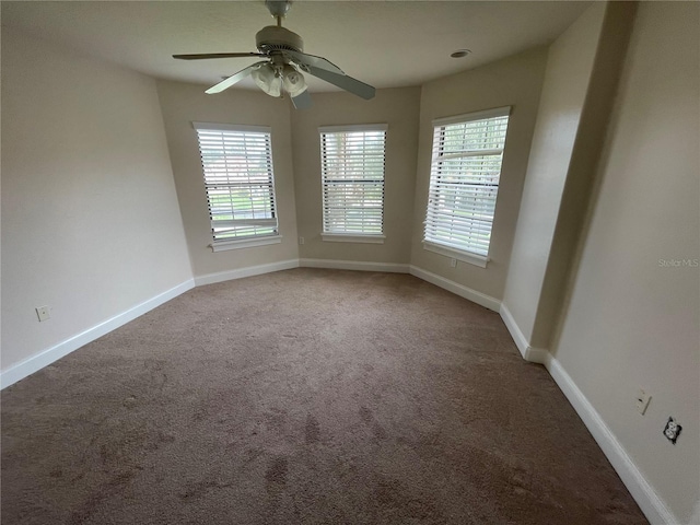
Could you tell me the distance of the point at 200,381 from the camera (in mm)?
2145

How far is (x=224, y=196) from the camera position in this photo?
3795 millimetres

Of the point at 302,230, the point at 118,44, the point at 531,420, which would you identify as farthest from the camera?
the point at 302,230

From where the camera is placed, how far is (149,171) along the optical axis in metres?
3.12

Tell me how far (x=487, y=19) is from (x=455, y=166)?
4.86 feet

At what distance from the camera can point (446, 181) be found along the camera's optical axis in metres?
3.38

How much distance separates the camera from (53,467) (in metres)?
1.52

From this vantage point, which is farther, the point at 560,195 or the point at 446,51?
the point at 446,51

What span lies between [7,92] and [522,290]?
4.12 metres

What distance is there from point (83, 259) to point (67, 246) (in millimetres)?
173

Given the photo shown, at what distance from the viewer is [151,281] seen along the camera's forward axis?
3.27m

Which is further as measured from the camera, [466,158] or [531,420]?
[466,158]

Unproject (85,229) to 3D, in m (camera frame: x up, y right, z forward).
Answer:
(0.29, -2.31, 2.56)

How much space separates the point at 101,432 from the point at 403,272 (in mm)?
3509

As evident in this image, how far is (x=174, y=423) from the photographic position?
178 cm

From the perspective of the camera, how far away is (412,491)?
1.40m

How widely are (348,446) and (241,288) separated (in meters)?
2.70

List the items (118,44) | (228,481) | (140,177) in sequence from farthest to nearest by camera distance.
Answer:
(140,177) > (118,44) > (228,481)

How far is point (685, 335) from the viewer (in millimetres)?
1208

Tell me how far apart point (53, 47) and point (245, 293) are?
8.69 feet

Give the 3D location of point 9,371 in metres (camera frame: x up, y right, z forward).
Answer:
(-0.78, -2.45, 2.10)

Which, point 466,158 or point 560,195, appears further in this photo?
point 466,158

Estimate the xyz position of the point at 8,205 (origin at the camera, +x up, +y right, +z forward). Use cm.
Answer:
(40, -238, 203)
